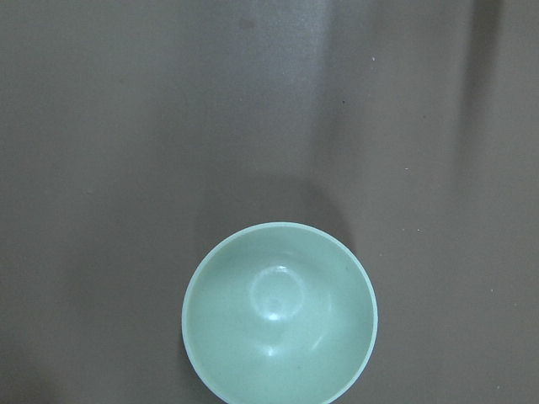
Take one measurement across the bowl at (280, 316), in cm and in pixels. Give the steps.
Actual size ≈ 13.4 cm
Edges: (182, 313), (376, 313)
Size in the image = 376 - 182 = 194 px
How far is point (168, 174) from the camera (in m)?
0.320
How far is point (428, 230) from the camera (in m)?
0.331
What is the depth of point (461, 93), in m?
0.331
